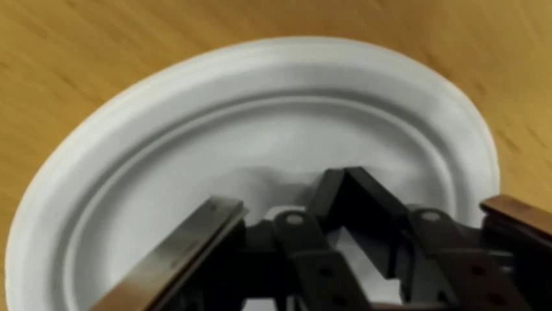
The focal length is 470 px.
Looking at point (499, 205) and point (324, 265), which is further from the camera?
point (499, 205)

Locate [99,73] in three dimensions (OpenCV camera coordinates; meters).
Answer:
(-0.049, -0.023, 0.130)

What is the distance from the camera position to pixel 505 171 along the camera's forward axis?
0.191m

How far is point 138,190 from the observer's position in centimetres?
14.9

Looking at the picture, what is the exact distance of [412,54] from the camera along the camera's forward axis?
15.1 centimetres

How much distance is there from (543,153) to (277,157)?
111 mm

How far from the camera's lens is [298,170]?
0.159 metres

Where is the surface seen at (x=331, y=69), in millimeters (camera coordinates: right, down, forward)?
(16, -24, 135)

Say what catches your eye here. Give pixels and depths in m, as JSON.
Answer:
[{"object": "plate", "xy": [252, 133], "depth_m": 0.148}]

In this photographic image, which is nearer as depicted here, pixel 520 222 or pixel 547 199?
pixel 520 222

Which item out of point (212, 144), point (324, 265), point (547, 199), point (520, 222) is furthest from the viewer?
point (547, 199)

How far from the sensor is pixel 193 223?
122 mm

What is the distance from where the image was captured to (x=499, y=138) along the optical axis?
180 mm

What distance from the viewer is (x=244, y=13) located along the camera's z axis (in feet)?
0.431

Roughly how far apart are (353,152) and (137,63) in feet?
0.245

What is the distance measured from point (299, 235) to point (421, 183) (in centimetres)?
6.9

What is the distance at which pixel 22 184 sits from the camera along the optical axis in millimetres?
142
